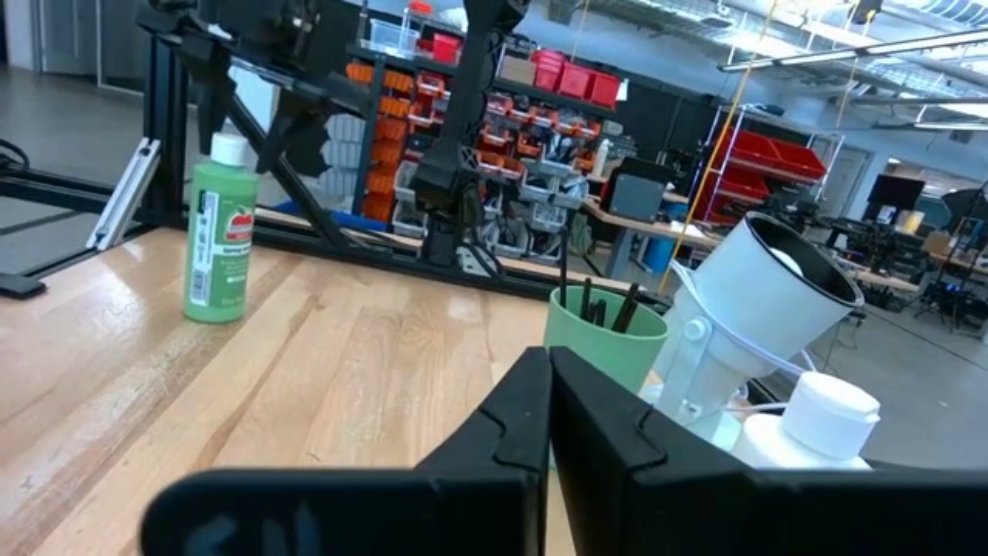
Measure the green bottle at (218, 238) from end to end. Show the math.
Real size ≈ 16.4 cm
Edge pixels: (209, 322), (230, 135)
Size in the image = √((230 - 209)² + (322 - 135)²) = 188 px
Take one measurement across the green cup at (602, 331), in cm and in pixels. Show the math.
Real size ≈ 7.8 cm
Edge pixels: (549, 305), (654, 357)
Size in the image = √((654 - 549)² + (357 - 305)²) = 117 px
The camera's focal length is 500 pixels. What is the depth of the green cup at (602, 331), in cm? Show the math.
Distance = focal length · real size / size in the image = 500 · 7.8 / 117 = 33.3 cm
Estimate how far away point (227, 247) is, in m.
0.418
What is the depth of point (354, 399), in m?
0.392
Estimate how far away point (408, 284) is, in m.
0.648
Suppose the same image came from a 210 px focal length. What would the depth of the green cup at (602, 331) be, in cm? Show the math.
Distance = focal length · real size / size in the image = 210 · 7.8 / 117 = 14.0 cm
